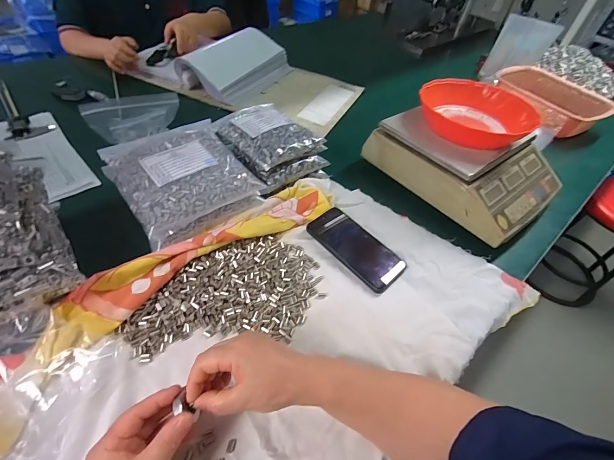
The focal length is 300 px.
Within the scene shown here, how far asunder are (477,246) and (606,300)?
143.9cm

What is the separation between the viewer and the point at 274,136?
532 millimetres

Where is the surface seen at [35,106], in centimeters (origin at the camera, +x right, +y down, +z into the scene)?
(-61.0, -27.8, 69.8)

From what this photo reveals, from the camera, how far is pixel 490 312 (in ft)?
1.425

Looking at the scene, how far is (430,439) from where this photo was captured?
28.2 centimetres

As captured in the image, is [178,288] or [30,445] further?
[178,288]

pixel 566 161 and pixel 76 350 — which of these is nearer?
pixel 76 350

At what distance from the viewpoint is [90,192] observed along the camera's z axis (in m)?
0.551

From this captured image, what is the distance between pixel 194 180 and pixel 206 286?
166 millimetres

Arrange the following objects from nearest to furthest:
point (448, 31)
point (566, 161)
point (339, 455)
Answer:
point (339, 455), point (566, 161), point (448, 31)

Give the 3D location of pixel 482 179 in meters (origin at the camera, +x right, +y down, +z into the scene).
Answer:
(0.302, -0.087, 0.512)

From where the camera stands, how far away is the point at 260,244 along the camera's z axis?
48.7 centimetres

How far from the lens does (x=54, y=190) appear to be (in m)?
0.531

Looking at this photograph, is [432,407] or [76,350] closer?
[432,407]

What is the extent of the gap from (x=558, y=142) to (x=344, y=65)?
845mm

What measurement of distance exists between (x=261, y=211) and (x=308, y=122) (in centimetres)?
35.8

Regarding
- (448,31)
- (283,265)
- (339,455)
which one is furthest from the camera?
(448,31)

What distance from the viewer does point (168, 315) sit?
0.395m

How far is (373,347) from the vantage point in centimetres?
39.2

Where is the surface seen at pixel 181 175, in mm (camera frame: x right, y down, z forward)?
(-192, -83, 470)

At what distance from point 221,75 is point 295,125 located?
34.5cm

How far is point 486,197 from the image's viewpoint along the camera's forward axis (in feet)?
1.642

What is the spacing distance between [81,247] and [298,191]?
1.241 ft
